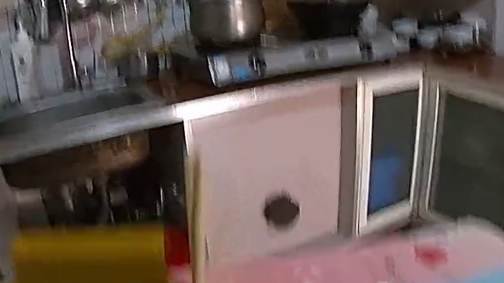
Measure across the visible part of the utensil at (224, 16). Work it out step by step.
Physical span: about 23.2 cm
Edges: (189, 21), (263, 11)
Span in pixels = sqrt((263 - 189)^2 + (21 - 11)^2) = 75 px
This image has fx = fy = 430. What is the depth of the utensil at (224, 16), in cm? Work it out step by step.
Distance from the camera = focal length * physical span / span in pixels = 430 * 23.2 / 75 = 133.0 cm
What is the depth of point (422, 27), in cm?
184.5
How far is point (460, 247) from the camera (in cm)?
45.0
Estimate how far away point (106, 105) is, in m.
1.170
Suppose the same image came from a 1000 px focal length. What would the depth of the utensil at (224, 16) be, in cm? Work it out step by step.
Distance from the camera = focal length * physical span / span in pixels = 1000 * 23.2 / 75 = 309.3 cm
